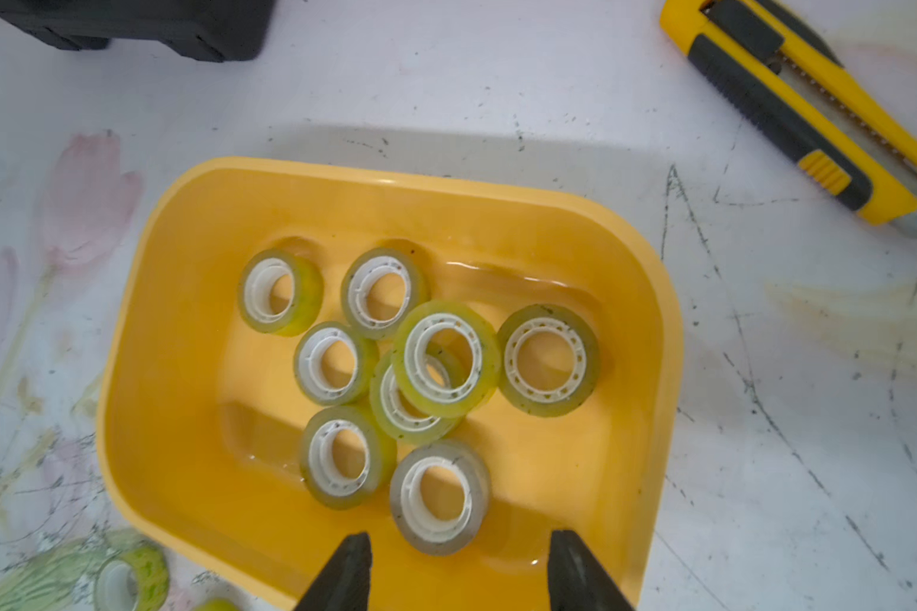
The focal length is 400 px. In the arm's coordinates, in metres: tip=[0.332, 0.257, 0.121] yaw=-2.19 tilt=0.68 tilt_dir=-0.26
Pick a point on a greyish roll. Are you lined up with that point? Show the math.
Greyish roll: at (441, 497)
Going straight down, the gripper lands at: (516, 477)
Error right in the image ≈ -0.038 m
Error up in the image ≈ -0.011 m
Image right, in the arm's axes = (cos(yaw), sin(yaw)) = (cos(-2.19), sin(-2.19)) = (-0.580, -0.814)
Image up, in the arm's axes = (-sin(yaw), cos(yaw)) = (0.814, -0.580)
Move = error right × image right + error up × image up = -0.038 × (-0.580, -0.814) + (-0.011) × (0.814, -0.580) = (0.013, 0.037) m
Goal = tip + move = (0.332, 0.257) + (0.013, 0.037) = (0.345, 0.294) m
Length of the move = √(0.013² + 0.037²) = 0.039 m
Lined up (within 0.02 m)? 0.039 ≥ 0.02, so no
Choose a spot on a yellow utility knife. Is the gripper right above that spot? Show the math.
Yellow utility knife: at (814, 115)
Going straight down, the gripper lands at: (516, 477)
Error right in the image ≈ 0.128 m
Error up in the image ≈ 0.141 m
Image right, in the arm's axes = (cos(yaw), sin(yaw)) = (cos(-2.19), sin(-2.19)) = (-0.580, -0.814)
Image up, in the arm's axes = (-sin(yaw), cos(yaw)) = (0.814, -0.580)
Move = error right × image right + error up × image up = 0.128 × (-0.580, -0.814) + 0.141 × (0.814, -0.580) = (0.041, -0.186) m
Goal = tip + move = (0.332, 0.257) + (0.041, -0.186) = (0.373, 0.071) m
Length of the move = √(0.041² + (-0.186)²) = 0.190 m
Lined up (within 0.02 m)? 0.190 ≥ 0.02, so no
